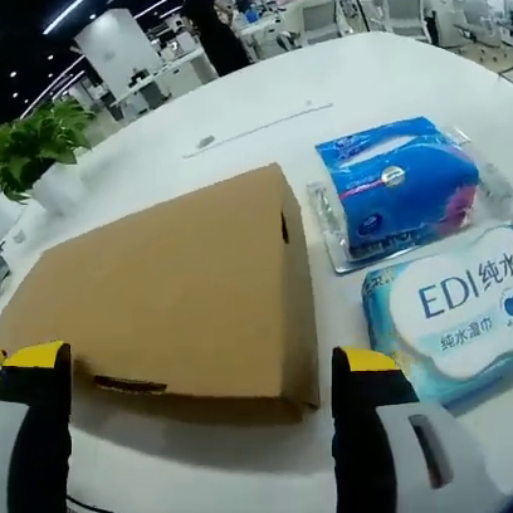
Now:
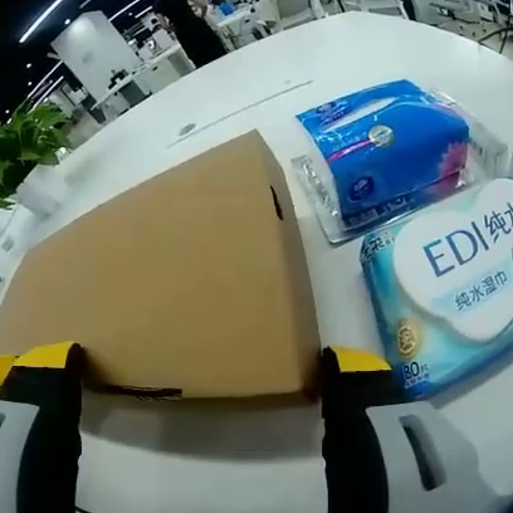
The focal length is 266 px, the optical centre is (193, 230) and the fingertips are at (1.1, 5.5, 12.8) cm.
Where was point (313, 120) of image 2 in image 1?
[331, 152]
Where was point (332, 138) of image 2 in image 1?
[347, 175]
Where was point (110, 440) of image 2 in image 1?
[111, 442]
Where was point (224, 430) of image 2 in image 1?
[220, 441]
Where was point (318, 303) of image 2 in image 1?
[319, 327]
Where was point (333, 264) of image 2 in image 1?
[337, 292]
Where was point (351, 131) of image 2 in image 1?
[365, 169]
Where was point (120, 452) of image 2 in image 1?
[121, 453]
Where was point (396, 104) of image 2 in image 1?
[412, 145]
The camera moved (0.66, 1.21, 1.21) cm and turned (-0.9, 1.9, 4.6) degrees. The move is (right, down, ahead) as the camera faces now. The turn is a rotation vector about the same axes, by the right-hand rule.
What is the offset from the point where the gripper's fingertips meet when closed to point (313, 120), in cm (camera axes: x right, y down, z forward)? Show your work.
In image 1: (331, 152)
Lens distortion: too large to triangulate
Estimated depth ≈ 19.2 cm
Right of the camera ≈ 10.0 cm
Down from the camera ≈ -9.3 cm
From the fingertips = (right, down, depth) - fingertips = (10.0, -9.3, 19.2) - (1.1, 5.5, 12.8) = (8.9, -14.8, 6.4) cm
Between the fingers? no
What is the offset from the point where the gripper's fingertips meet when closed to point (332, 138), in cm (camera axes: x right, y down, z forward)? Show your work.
In image 1: (347, 175)
Lens distortion: too large to triangulate
Estimated depth ≈ 16.6 cm
Right of the camera ≈ 10.1 cm
Down from the camera ≈ -6.7 cm
From the fingertips = (right, down, depth) - fingertips = (10.1, -6.7, 16.6) - (1.1, 5.5, 12.8) = (9.0, -12.2, 3.8) cm
Between the fingers? no
